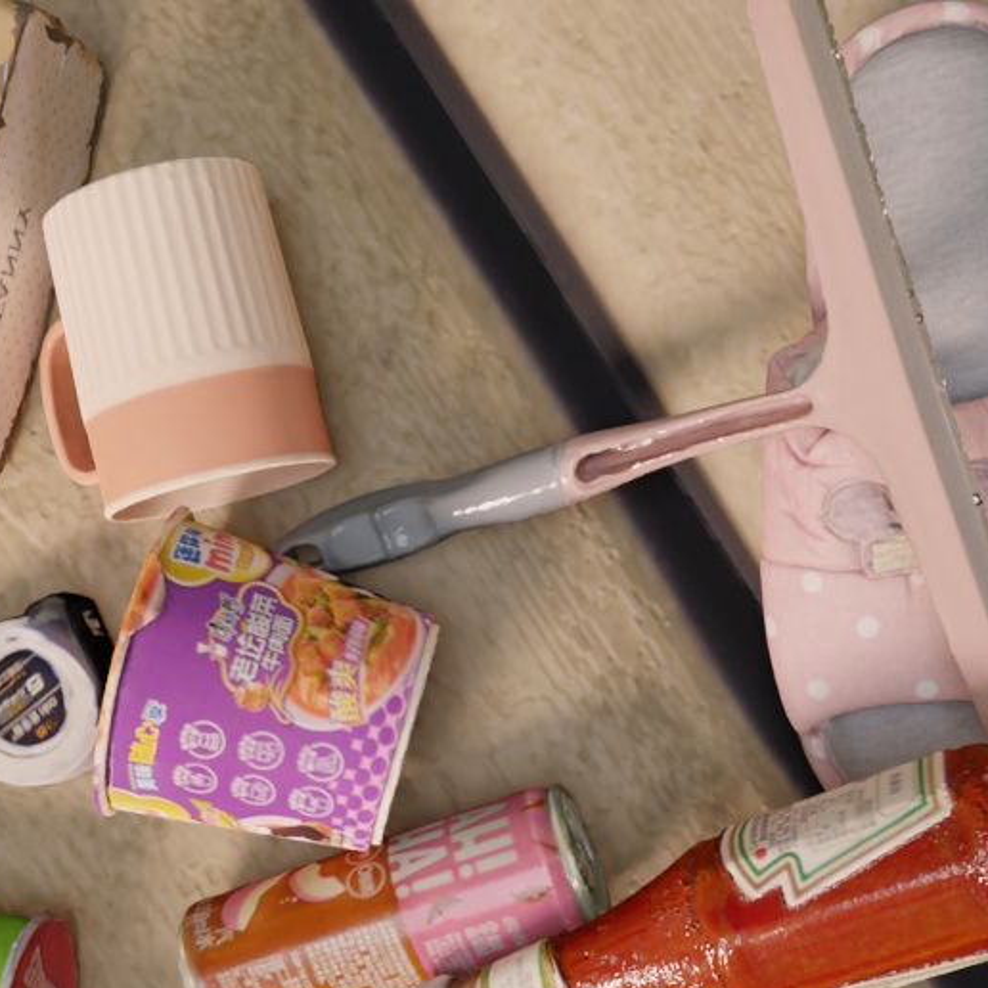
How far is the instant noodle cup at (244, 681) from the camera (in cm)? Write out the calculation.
Edge pixels: (188, 513), (105, 814)
Actual size: about 10.7 cm
Size in pixels = sqrt((188 - 105)^2 + (814 - 513)^2) = 312 px
Focal length: about 1760 px
Depth = focal length * actual size / size in pixels = 1760 * 10.7 / 312 = 60.4 cm
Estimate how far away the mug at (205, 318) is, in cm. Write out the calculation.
Edge pixels: (125, 170), (210, 508)
Actual size: about 12.3 cm
Size in pixels = sqrt((210 - 125)^2 + (508 - 170)^2) = 349 px
Depth = focal length * actual size / size in pixels = 1760 * 12.3 / 349 = 62.0 cm
